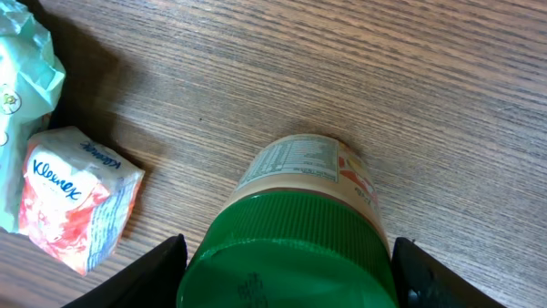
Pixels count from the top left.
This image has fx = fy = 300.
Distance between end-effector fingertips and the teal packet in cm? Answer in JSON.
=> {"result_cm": 13.2}
